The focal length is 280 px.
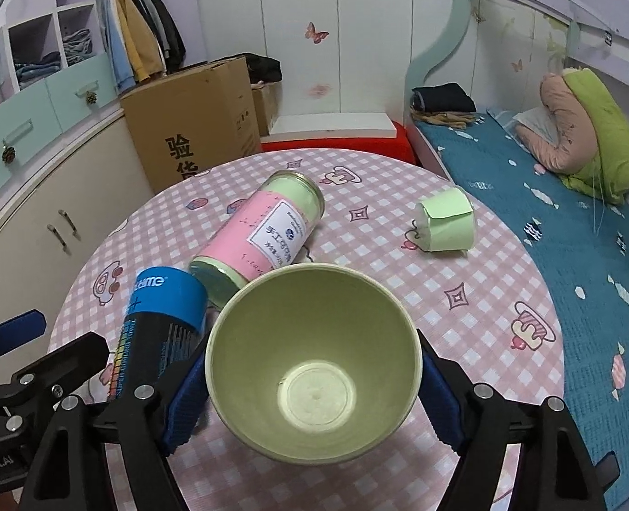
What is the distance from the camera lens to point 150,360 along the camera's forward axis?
14.2cm

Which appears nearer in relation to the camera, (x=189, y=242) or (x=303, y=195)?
(x=303, y=195)

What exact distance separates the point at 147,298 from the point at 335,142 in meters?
1.311

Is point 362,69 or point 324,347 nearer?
point 324,347

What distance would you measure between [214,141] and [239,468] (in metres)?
1.031

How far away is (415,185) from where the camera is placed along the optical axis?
0.359 meters

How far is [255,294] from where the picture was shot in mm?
115

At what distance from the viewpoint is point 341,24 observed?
1135 millimetres

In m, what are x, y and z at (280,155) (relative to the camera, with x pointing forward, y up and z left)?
(0.447, 0.167, 0.055)

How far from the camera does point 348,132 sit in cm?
132.1

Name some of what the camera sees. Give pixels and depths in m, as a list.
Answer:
- small green cup (447,226): 0.234 m
- pale green paper cup (312,369): 0.139 m

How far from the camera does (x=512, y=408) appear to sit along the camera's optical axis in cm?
6.1

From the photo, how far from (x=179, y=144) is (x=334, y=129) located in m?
0.759

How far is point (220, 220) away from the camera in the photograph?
13.33 inches

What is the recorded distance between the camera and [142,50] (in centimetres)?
82.1

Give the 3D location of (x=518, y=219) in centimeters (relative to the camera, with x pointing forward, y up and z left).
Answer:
(72.7, 11.8, -64.9)

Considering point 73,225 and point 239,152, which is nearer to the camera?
point 73,225

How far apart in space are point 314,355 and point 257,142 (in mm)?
1246
